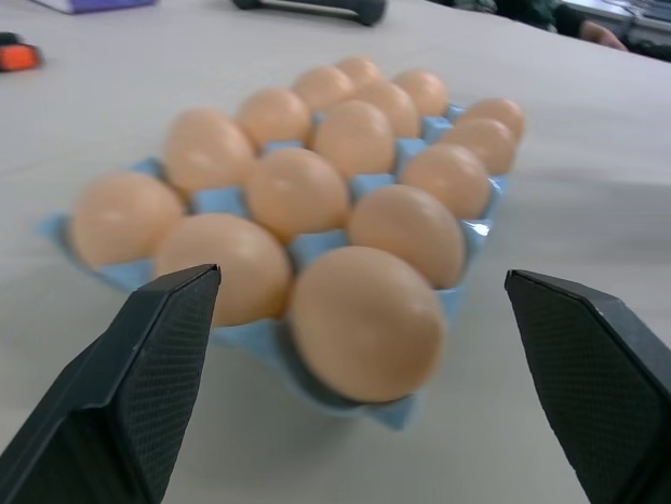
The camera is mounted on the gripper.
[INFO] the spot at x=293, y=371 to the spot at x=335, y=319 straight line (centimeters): 2.0
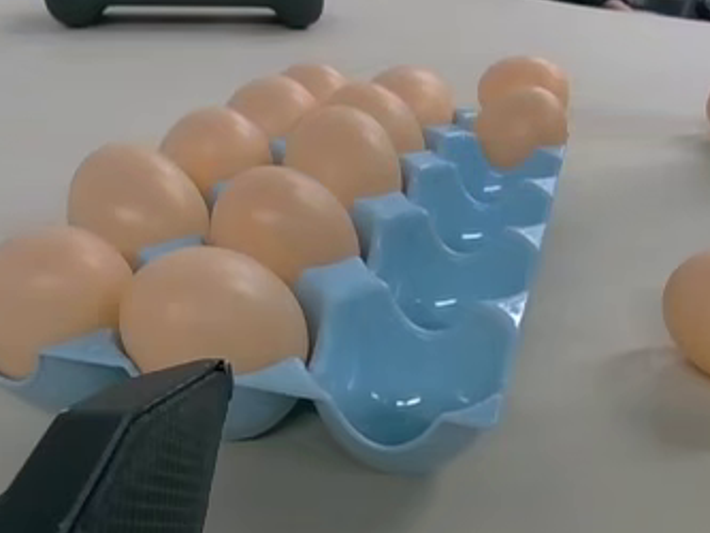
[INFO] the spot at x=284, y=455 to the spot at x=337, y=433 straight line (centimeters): 2.6
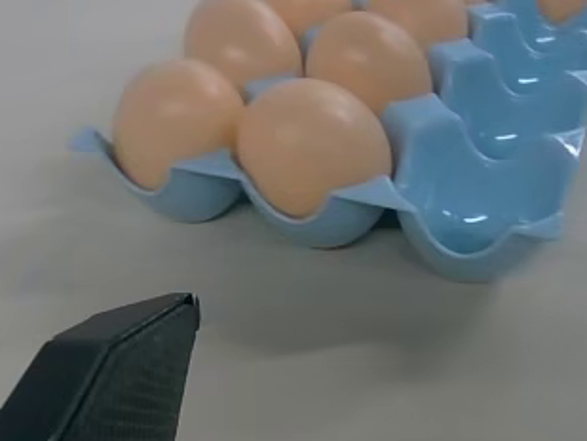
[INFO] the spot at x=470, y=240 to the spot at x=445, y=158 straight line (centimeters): 2.8
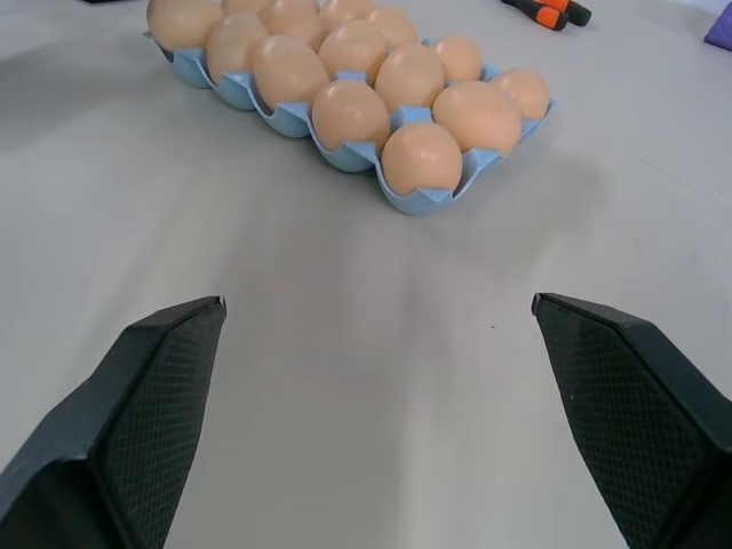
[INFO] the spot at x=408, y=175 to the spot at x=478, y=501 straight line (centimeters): 14.3
